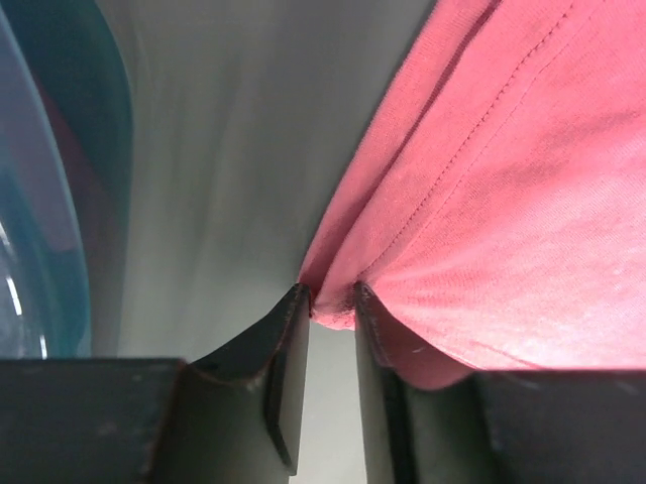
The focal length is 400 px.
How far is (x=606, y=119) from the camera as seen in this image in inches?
4.38

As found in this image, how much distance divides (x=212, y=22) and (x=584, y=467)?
11.9cm

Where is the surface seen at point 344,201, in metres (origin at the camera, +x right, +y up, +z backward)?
(0.005, 0.014, -0.130)

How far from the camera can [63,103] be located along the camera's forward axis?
111 mm

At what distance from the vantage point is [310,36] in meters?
0.105

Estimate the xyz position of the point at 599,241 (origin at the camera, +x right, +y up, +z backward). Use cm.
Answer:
(9.2, 0.0, -13.3)

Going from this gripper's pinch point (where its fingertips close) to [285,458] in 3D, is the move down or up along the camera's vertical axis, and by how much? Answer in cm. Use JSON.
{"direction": "down", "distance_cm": 2.4}

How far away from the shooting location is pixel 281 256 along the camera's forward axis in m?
0.145

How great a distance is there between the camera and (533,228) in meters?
0.132

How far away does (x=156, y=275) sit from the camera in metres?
0.154

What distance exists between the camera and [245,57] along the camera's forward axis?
0.359ft

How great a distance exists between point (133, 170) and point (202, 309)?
0.062 meters

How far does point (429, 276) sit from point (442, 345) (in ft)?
0.126

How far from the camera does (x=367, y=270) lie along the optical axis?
0.465 feet

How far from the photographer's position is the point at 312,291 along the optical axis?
0.151 metres

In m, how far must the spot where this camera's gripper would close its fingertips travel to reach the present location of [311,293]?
0.008

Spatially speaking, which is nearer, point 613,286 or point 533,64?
point 533,64

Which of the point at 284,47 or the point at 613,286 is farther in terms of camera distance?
the point at 613,286

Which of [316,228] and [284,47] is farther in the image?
[316,228]

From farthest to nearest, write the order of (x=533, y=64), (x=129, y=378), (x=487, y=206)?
1. (x=487, y=206)
2. (x=533, y=64)
3. (x=129, y=378)

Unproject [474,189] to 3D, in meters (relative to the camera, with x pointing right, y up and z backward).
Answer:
(0.046, 0.017, -0.125)

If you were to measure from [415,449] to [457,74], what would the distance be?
9.5 centimetres

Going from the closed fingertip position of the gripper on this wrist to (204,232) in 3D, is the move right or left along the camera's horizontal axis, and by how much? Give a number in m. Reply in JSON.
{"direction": "left", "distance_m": 0.045}

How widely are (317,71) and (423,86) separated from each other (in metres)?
0.030

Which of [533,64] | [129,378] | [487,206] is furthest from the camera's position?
[487,206]

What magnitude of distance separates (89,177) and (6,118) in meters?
0.027

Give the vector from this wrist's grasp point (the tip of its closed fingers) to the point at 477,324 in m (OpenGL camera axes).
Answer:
(0.059, -0.013, -0.007)
